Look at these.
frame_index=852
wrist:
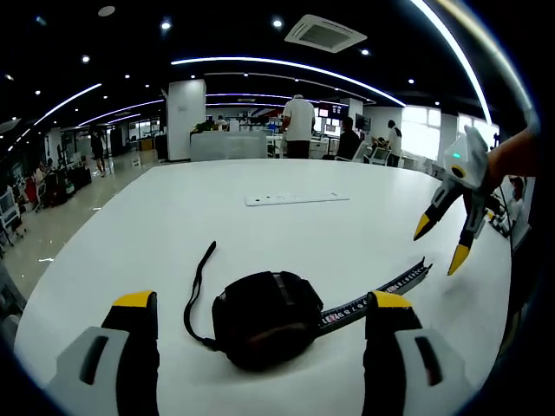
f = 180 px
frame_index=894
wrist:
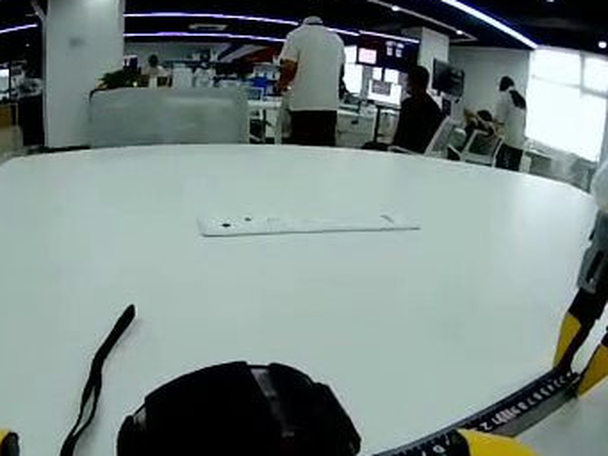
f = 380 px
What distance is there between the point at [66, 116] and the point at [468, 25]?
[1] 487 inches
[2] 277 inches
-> [2]
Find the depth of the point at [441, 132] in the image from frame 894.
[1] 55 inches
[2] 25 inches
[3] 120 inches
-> [3]
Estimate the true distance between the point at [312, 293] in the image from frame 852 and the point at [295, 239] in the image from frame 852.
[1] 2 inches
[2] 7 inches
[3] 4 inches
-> [2]
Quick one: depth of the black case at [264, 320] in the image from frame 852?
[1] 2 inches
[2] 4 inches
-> [2]
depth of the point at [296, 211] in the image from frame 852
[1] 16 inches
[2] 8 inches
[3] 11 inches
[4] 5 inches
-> [1]
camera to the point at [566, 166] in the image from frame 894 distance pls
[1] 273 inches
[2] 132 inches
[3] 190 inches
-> [3]
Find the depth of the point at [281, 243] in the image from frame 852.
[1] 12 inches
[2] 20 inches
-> [1]
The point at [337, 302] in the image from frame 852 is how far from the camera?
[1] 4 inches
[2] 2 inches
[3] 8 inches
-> [3]
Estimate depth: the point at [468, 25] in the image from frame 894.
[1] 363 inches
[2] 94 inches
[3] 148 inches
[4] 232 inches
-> [4]
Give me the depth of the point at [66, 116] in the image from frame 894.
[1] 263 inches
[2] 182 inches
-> [2]
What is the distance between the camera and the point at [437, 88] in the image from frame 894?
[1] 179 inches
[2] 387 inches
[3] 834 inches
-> [1]
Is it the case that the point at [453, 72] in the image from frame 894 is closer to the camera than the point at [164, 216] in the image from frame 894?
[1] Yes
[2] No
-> [2]
